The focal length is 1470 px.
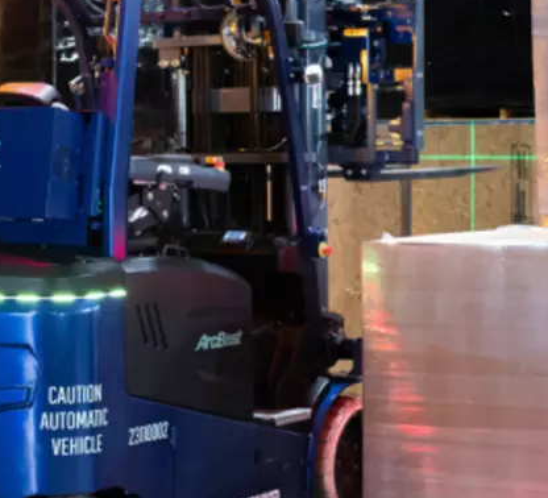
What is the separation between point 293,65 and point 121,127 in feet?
3.93

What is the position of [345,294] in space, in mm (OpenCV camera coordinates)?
(424, 269, 8738)

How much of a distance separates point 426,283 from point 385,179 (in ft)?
4.43

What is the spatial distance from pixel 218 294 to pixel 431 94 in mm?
3870

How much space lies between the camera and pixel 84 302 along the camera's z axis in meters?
5.02

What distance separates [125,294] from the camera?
5.18 m

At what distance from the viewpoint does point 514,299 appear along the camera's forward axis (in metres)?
5.29

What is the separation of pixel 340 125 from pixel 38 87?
1.82m

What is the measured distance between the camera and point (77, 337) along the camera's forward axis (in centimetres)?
500

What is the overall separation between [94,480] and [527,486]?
1533 millimetres

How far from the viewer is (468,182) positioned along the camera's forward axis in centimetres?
851

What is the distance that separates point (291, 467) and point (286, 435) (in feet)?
0.49

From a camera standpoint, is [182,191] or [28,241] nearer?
[28,241]

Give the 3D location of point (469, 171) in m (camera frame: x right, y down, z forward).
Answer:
(0.90, -0.35, 6.82)

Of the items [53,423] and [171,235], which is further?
[171,235]

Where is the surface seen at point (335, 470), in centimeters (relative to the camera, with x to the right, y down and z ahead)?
(27, 99, 658)

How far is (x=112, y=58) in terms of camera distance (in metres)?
5.17

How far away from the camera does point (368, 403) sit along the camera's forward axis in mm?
5627

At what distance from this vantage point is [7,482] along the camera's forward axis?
16.3ft

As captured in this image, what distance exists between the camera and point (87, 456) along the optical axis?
5014 millimetres
